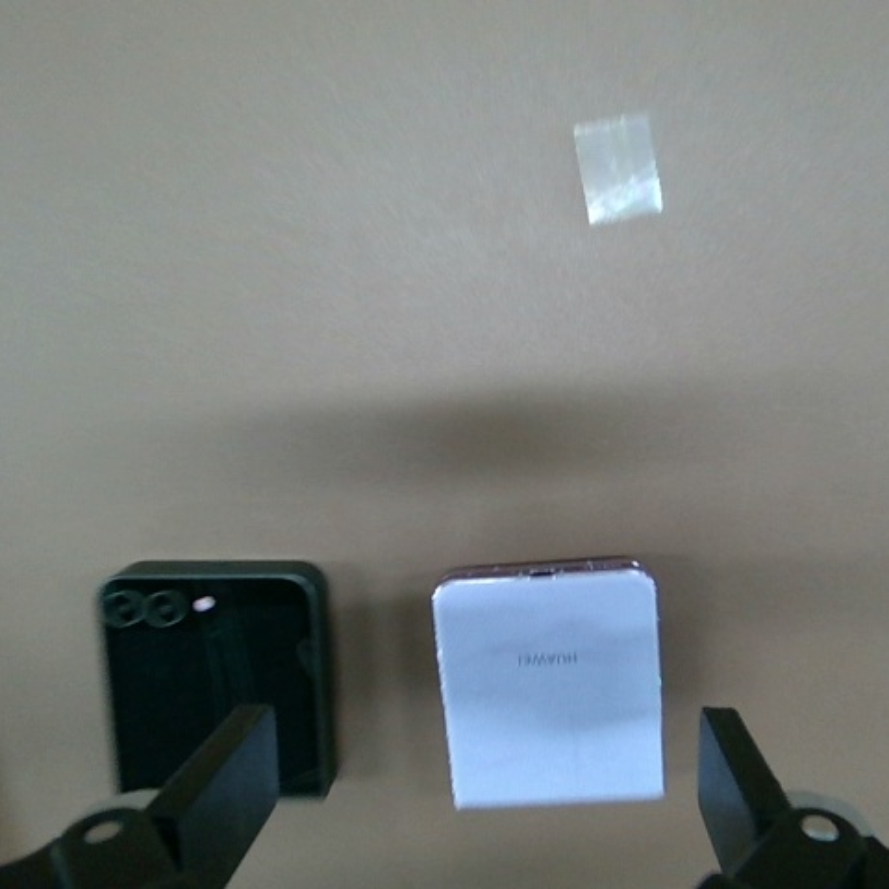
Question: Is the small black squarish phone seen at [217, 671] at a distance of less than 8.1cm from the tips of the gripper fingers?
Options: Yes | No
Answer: No

